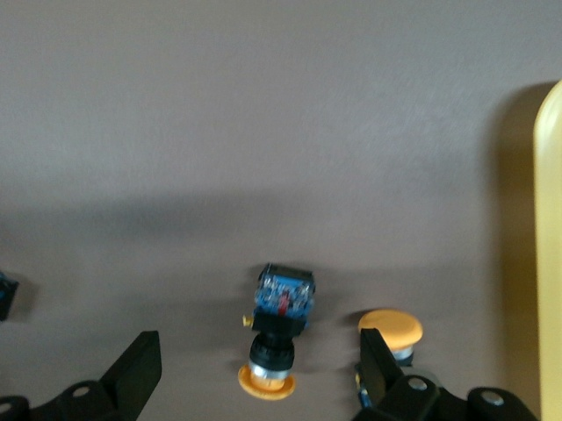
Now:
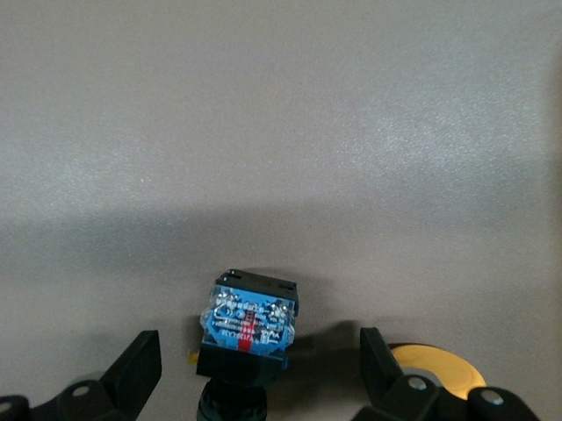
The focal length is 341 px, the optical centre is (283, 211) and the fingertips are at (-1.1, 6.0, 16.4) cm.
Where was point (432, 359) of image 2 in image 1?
[391, 317]
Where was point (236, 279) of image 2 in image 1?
[275, 270]
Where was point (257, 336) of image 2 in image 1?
[290, 306]
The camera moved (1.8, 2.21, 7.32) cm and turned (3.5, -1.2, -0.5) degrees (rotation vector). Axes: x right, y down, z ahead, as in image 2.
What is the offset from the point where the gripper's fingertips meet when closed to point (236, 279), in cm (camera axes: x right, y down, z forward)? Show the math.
Match in image 1: (275, 270)
Lens distortion: small
With the camera's turn undone = (275, 270) rotated by (-3.5, 1.2, 0.5) degrees = (281, 292)
Parallax in x = 281 - 236 = 45 px
Pixels from centre = 281 - 283 = -2 px
Depth = (focal length × move right - pixels from centre × move ahead) / parallax = (341 × 1.8 - (-2) × 7.32) / 45 = (613.8 - (-14.64)) / 45 = 628.44 / 45 = 14.0 cm
Right of the camera = (x - centre x) × depth / focal length = (236 - 283) × 14.0 / 341 = -1.9 cm
Down from the camera = (y - centre y) × depth / focal length = (279 - 211) × 14.0 / 341 = 2.8 cm
From the fingertips = (right, down, depth) - fingertips = (-1.9, 2.8, 14.0) - (-1.1, 6.0, 16.4) = (-0.8, -3.2, -2.4) cm
Would closing now pinch that exact spot? no
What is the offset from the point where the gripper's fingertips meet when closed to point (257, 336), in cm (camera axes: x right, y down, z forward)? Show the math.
Match in image 1: (290, 306)
Lens distortion: small
With the camera's turn undone = (290, 306) rotated by (-3.5, 1.2, 0.5) degrees = (296, 329)
Parallax in x = 296 - 257 = 39 px
Pixels from centre = 296 - 283 = 13 px
Depth = (focal length × move right - pixels from centre × move ahead) / parallax = (341 × 1.8 - 13 × 7.32) / 39 = (613.8 - 95.16) / 39 = 518.64 / 39 = 13.3 cm
Right of the camera = (x - centre x) × depth / focal length = (257 - 283) × 13.3 / 341 = -1.0 cm
Down from the camera = (y - centre y) × depth / focal length = (336 - 211) × 13.3 / 341 = 4.9 cm
From the fingertips = (right, down, depth) - fingertips = (-1.0, 4.9, 13.3) - (-1.1, 6.0, 16.4) = (0.1, -1.1, -3.1) cm
Would closing now pinch that exact spot? maybe
